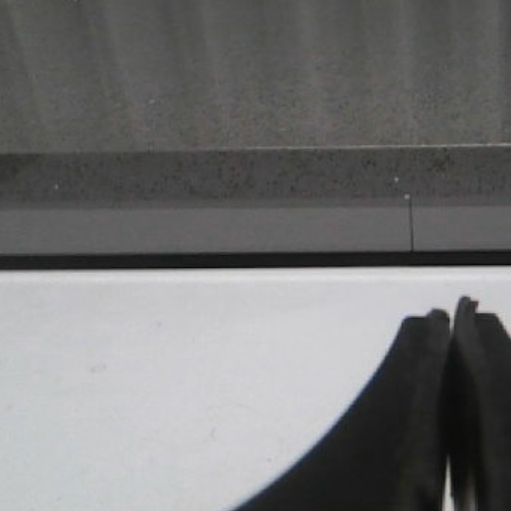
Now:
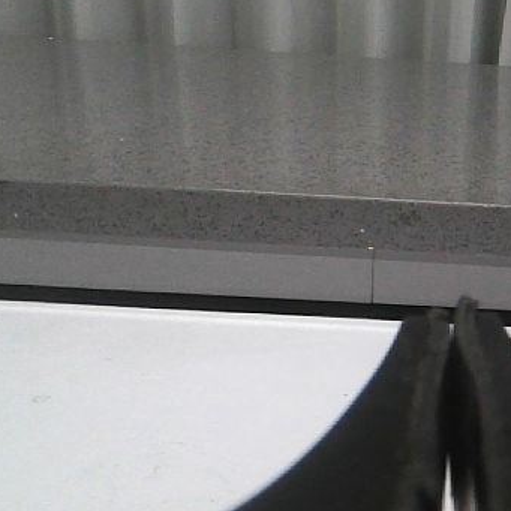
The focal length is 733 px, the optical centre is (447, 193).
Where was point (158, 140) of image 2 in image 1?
[187, 99]
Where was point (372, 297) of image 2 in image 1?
[412, 245]
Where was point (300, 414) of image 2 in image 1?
[349, 366]
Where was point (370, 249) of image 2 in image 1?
[407, 197]
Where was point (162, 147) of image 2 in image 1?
[192, 107]
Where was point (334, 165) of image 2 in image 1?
[364, 113]
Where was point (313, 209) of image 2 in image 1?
[346, 161]
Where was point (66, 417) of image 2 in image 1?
[125, 382]
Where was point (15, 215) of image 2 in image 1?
[56, 186]
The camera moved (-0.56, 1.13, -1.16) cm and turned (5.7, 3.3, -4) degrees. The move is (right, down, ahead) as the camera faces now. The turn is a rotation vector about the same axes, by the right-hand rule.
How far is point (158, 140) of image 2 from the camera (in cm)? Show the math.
Same point in image 1: (187, 99)
Lens distortion: small
Without the rotation = (187, 99) rotated by (-5.7, -3.3, 4) degrees = (146, 152)
Parallax in x = 146 - 158 = -12 px
Pixels from centre = 146 - 447 = -301 px
Depth = (focal length · move right - pixels from centre · move ahead) / parallax = (733 · (-0.56) - (-301) · (-1.16)) / (-12) = (-410.48 - 349.16) / (-12) = -759.64 / (-12) = 63.3 cm
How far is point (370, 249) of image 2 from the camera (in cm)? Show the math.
Same point in image 1: (407, 197)
Lens distortion: small
Without the rotation = (407, 197) rotated by (-5.7, -3.3, 4) degrees = (361, 266)
Parallax in y = 266 - 249 = 17 px
Pixels from centre = 266 - 193 = 73 px
Depth = (focal length · move down - pixels from centre · move ahead) / parallax = (733 · 1.13 - 73 · (-1.16)) / 17 = (828.29 - (-84.68)) / 17 = 912.97 / 17 = 53.7 cm
